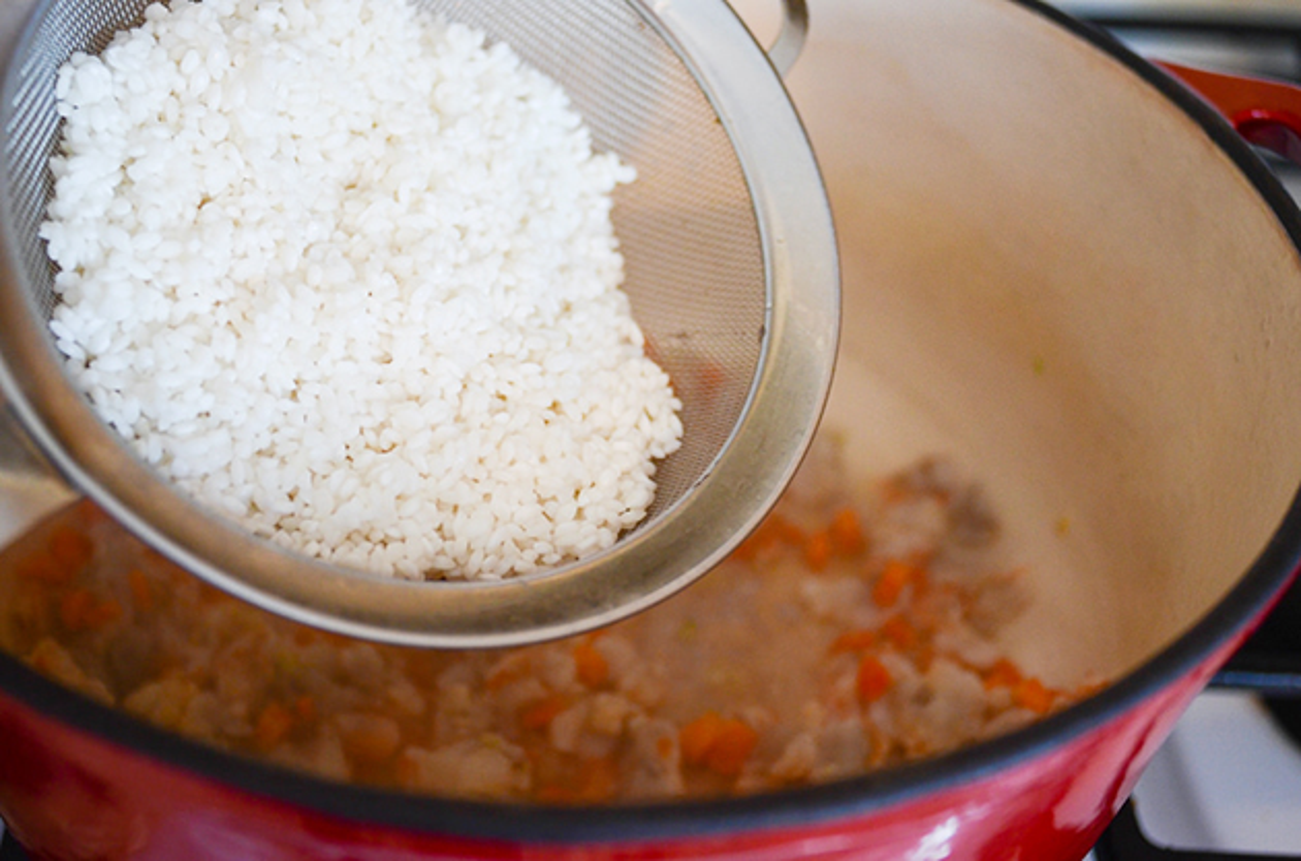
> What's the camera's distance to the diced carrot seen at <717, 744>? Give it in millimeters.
265
